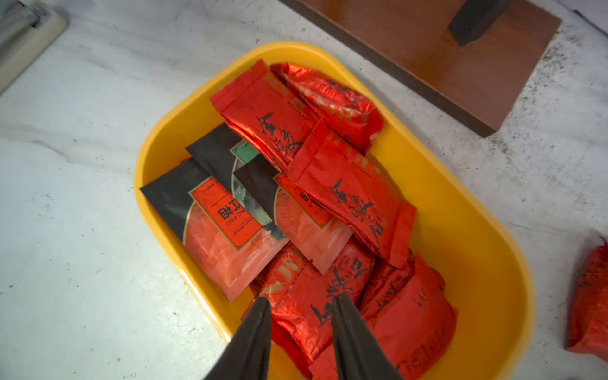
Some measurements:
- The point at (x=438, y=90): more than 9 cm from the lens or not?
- Yes.
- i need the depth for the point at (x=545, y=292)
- Depth: 18.5 cm.
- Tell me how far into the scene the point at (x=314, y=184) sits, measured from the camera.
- Roughly 14.3 cm from the viewpoint.
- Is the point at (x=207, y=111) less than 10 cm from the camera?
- No.
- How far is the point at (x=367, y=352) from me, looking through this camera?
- Looks like 6.4 cm.
